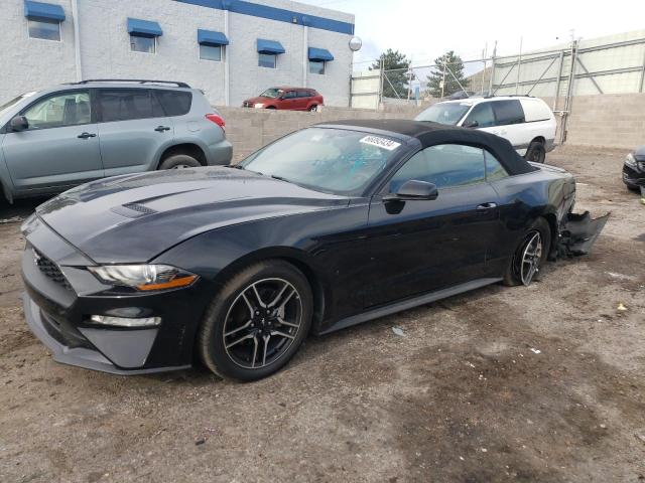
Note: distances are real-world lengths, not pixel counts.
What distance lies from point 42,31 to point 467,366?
69.3 ft

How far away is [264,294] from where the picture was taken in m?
2.92

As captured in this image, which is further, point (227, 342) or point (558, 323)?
point (558, 323)

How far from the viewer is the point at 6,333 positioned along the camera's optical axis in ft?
11.2

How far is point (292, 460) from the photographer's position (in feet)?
7.71

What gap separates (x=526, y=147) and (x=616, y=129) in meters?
9.96

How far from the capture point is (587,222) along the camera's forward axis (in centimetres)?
578

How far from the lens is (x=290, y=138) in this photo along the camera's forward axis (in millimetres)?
4477

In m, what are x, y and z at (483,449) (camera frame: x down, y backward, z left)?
(1.01, -2.51, -0.78)

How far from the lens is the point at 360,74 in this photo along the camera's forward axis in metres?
29.5

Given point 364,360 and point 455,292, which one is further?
point 455,292

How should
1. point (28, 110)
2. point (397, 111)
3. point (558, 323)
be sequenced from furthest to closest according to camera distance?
1. point (397, 111)
2. point (28, 110)
3. point (558, 323)

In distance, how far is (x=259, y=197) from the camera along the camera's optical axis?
125 inches

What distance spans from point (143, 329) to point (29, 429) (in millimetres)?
697

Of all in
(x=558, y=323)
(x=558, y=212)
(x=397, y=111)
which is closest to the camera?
(x=558, y=323)

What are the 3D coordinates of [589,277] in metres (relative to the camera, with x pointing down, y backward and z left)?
(0.36, -5.25, -2.70)

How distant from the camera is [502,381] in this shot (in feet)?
10.3

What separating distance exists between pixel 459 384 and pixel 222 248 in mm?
1607

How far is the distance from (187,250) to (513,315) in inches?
110

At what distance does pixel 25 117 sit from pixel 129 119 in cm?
128

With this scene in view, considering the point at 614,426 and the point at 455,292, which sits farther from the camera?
the point at 455,292

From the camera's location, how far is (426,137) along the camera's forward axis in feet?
12.7

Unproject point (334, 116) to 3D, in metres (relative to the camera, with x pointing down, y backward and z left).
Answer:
(-3.80, -15.70, -0.35)
